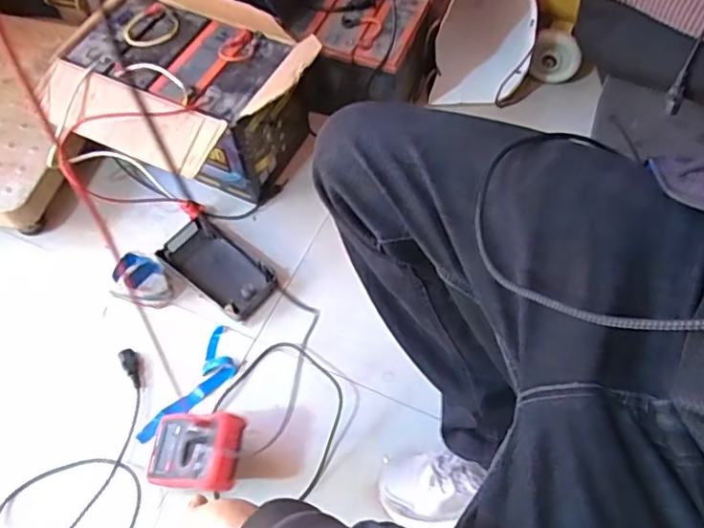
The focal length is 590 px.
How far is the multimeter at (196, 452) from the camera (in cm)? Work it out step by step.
Edge pixels: (151, 452), (239, 452)
Real size ≈ 11.2 cm
Size in the image = 239 - 151 = 88 px
Depth = focal length · real size / size in the image = 590 · 11.2 / 88 = 75.1 cm
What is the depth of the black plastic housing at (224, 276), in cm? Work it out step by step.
Edge pixels: (177, 232), (264, 303)
Real size ≈ 18.4 cm
Size in the image = √((264 - 177)² + (303 - 232)²) = 112 px
Depth = focal length · real size / size in the image = 590 · 18.4 / 112 = 96.9 cm
